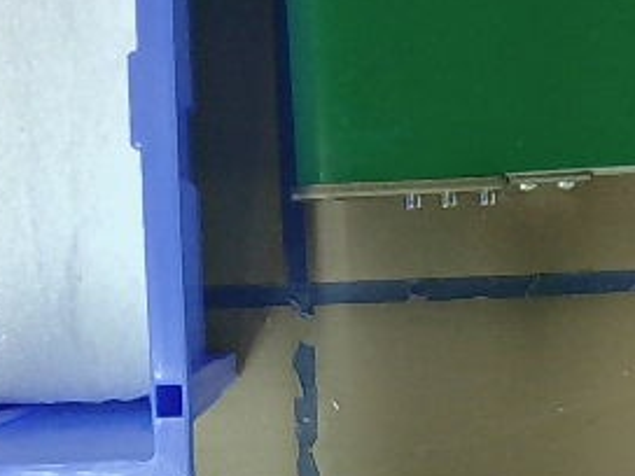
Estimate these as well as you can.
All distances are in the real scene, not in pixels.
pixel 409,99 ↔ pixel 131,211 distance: 125 millimeters
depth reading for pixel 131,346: 451 millimeters
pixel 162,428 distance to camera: 342 millimeters
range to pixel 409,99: 411 millimeters
